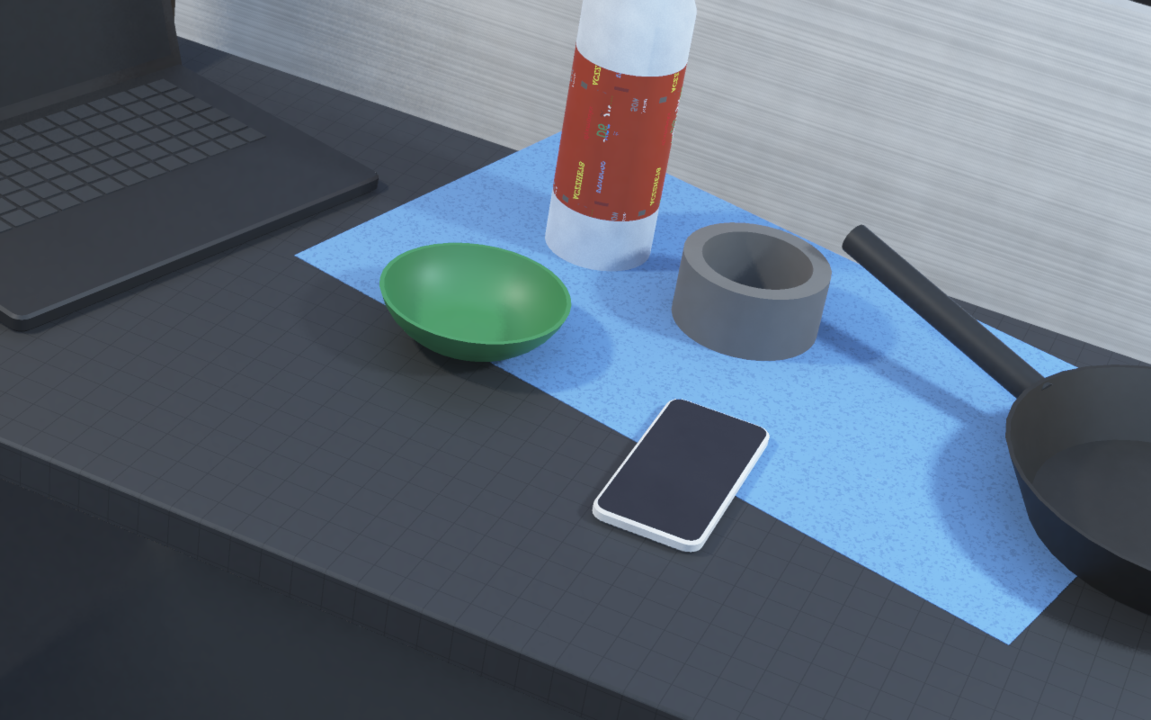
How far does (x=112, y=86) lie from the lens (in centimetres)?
160.0

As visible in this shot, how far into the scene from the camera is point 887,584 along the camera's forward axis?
49.03 inches

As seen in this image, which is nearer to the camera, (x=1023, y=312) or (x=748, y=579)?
(x=748, y=579)

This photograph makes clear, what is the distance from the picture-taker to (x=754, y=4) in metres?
1.893

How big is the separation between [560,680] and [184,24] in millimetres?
1187

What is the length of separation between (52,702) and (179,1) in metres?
0.736

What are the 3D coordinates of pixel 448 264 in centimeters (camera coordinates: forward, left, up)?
(143.2, 8.5, 6.4)

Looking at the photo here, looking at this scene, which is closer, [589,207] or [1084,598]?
[1084,598]

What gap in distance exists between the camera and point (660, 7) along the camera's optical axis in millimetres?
1402

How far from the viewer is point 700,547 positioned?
1.244m

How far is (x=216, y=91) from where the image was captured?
5.312ft

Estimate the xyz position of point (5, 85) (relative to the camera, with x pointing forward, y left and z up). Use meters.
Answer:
(1.529, 0.404, 0.195)

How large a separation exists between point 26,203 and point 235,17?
2.375ft

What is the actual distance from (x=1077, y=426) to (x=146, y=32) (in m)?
0.744

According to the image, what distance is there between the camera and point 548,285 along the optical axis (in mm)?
1418

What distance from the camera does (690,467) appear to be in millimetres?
1300
